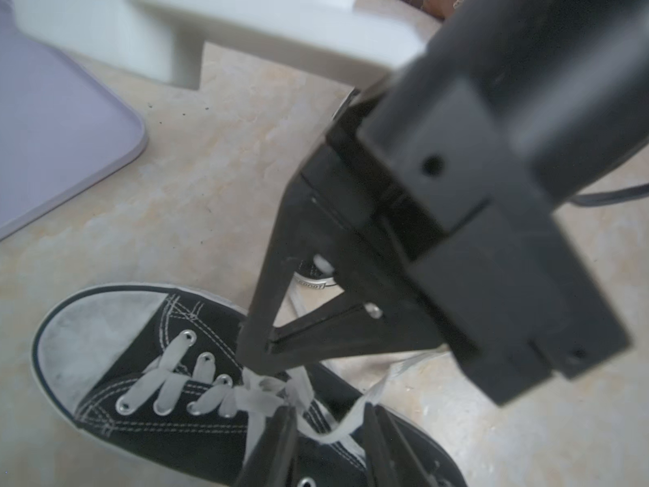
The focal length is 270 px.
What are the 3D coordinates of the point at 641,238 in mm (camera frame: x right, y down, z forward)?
(334, -5, 290)

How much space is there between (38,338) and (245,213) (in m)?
0.14

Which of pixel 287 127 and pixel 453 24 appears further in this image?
pixel 287 127

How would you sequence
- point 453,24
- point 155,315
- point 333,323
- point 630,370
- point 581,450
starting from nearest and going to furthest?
point 453,24 < point 333,323 < point 155,315 < point 581,450 < point 630,370

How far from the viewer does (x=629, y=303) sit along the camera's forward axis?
249 millimetres

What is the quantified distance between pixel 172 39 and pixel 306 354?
9.5cm

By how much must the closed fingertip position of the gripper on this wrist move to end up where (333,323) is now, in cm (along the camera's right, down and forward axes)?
(0.4, -2.9, 0.1)

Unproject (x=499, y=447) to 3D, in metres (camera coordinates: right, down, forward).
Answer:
(0.118, 0.129, 0.178)

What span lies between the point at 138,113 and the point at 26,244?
130 millimetres

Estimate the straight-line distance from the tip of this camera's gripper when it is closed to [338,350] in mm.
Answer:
21

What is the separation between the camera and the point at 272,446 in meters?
0.07

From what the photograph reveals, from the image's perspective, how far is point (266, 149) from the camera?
265mm

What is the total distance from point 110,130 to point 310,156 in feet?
0.88

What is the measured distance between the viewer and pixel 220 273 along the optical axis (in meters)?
0.20

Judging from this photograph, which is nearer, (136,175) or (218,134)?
(136,175)

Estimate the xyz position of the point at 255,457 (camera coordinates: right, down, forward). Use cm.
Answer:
(-1.7, 4.9, 6.4)

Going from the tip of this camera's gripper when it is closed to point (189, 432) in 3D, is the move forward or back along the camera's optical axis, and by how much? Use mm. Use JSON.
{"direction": "forward", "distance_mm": 41}

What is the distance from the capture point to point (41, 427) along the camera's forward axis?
148 mm

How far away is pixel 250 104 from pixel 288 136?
0.184 feet

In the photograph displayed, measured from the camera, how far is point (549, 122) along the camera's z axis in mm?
49

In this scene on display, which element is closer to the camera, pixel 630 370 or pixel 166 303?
pixel 166 303

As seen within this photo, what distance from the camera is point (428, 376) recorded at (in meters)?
0.19

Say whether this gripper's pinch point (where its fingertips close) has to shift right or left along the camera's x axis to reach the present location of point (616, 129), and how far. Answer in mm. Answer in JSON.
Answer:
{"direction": "right", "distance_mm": 53}

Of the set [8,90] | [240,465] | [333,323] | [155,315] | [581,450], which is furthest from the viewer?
[8,90]

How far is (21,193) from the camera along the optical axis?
0.668ft

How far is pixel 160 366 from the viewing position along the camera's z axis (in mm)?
142

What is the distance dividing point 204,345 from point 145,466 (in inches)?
2.77
